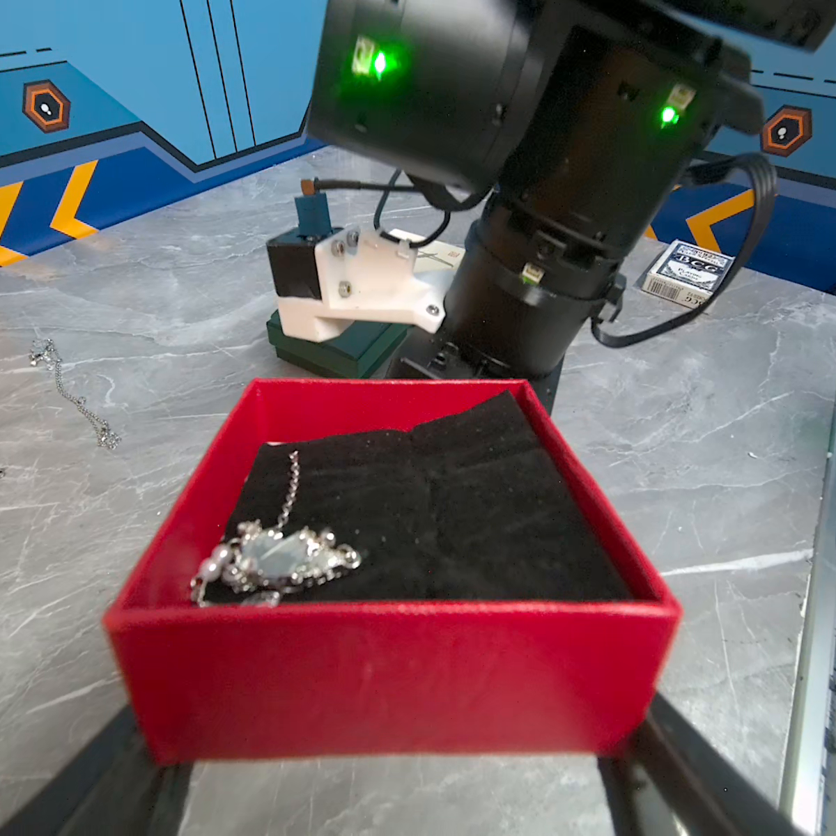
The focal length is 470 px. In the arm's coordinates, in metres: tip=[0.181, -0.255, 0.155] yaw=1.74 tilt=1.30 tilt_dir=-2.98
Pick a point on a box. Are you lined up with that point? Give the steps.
Box: pixel (559, 651)
Going straight down, the gripper lands at: (384, 818)
Error right in the picture ≈ 0.022 m
Error up in the picture ≈ -0.010 m, after correcting for the viewing angle (in raw pixels, the point is above the landing spot)
Picture right, in the arm's axes = (cos(yaw), sin(yaw)) = (cos(1.74), sin(1.74)) = (-0.168, 0.986)
Picture up, in the arm's axes = (-sin(yaw), cos(yaw)) = (-0.986, -0.168)
Move = error right · picture right + error up · picture up = 0.022 · (-0.168, 0.986) + (-0.010) · (-0.986, -0.168) = (0.006, 0.023) m
New position = tip + move = (0.181, -0.255) + (0.006, 0.023) = (0.187, -0.232) m
Length of the move = √(0.006² + 0.023²) = 0.024 m
Lined up (within 0.02 m)? 0.024 ≥ 0.02, so no
